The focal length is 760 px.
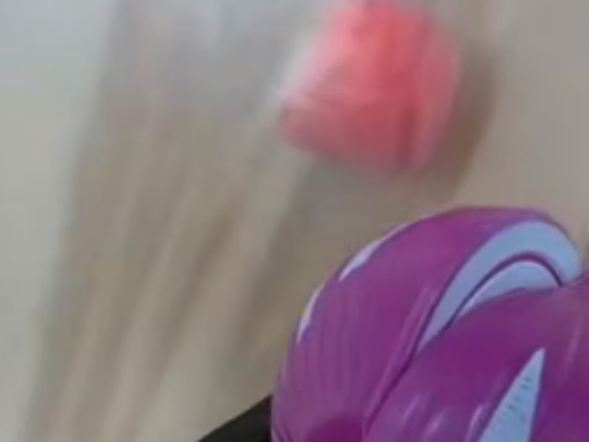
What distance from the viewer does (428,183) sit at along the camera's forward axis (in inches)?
4.96

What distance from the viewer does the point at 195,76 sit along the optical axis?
0.13 m

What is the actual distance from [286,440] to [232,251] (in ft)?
0.20

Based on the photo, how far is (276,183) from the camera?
13.2cm

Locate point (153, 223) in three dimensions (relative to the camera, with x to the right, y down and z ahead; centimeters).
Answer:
(-2.4, 0.1, 13.7)

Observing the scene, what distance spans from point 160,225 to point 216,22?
0.117 ft

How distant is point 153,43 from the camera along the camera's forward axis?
0.13 meters

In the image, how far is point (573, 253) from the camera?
8.2 centimetres

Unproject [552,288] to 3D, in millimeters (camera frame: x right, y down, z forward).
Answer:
(26, 7, 74)

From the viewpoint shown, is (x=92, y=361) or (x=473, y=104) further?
(x=92, y=361)

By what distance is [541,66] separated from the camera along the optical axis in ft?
0.39

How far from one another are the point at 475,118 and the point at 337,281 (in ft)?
0.17

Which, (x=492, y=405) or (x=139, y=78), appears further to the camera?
(x=139, y=78)

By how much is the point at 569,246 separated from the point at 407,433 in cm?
3.1

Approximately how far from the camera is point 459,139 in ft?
0.41

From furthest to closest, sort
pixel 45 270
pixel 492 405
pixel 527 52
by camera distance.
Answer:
pixel 45 270
pixel 527 52
pixel 492 405

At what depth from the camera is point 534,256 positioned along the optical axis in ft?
0.26

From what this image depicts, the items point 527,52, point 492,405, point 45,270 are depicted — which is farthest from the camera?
point 45,270

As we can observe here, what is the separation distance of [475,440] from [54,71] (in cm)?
10.3

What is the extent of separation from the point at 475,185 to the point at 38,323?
8.3cm

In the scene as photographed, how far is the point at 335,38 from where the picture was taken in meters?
0.11

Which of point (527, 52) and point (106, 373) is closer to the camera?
point (527, 52)

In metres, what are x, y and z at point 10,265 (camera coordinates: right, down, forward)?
(-0.050, 0.008, 0.144)
